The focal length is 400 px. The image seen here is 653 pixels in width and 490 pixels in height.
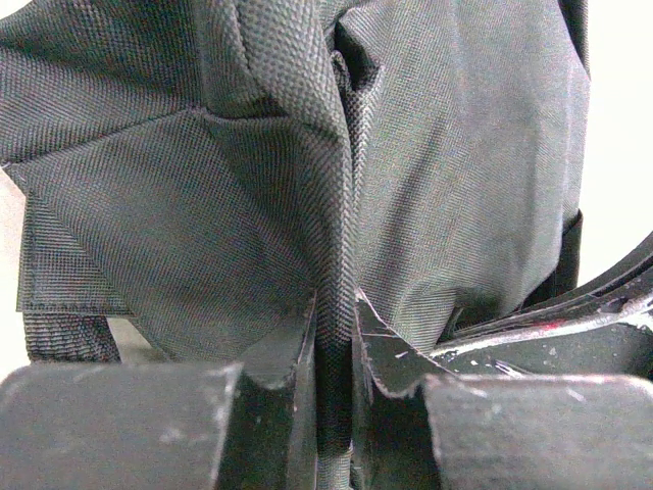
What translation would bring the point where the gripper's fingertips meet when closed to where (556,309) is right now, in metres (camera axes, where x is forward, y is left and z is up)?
(0.000, -0.083, -0.005)

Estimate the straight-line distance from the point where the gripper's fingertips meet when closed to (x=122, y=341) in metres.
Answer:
0.085

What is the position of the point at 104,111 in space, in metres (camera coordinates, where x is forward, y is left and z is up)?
(0.130, 0.075, 0.044)

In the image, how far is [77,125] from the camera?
12.8cm

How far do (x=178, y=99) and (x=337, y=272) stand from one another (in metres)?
0.079

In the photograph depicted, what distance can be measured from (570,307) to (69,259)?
0.588 ft

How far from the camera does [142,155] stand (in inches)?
5.24

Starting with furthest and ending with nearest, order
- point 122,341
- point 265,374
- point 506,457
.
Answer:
point 122,341 > point 265,374 > point 506,457

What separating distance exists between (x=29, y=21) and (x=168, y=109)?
43 millimetres

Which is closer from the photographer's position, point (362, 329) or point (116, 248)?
point (362, 329)

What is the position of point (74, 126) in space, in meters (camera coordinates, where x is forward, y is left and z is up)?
(0.128, 0.084, 0.039)

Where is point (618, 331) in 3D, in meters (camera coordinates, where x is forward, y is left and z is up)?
(0.132, -0.095, -0.028)

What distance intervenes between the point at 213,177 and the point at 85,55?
0.053 meters

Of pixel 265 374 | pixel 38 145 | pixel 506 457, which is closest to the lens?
pixel 506 457

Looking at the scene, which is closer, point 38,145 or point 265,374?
point 265,374

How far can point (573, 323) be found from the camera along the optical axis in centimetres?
13.8

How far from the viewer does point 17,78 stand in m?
0.121

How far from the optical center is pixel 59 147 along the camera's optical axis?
5.02 inches

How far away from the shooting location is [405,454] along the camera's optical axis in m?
0.044

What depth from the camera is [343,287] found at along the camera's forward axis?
0.111 meters

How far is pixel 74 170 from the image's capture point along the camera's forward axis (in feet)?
0.422

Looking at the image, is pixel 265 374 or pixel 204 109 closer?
pixel 265 374

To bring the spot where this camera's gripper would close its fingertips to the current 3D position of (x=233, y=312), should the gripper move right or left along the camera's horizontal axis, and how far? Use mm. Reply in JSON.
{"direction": "left", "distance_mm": 38}

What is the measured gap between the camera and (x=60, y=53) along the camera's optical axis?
12.2 cm

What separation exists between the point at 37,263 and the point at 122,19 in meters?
0.084

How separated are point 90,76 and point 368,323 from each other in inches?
4.64
